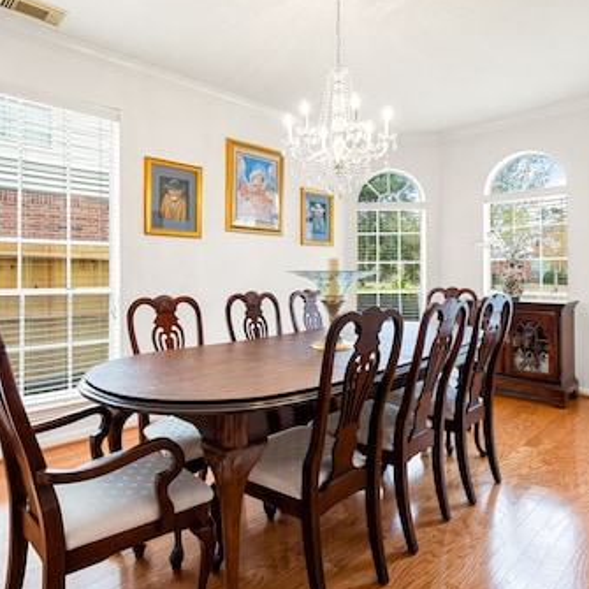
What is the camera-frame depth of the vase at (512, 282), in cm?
464.1
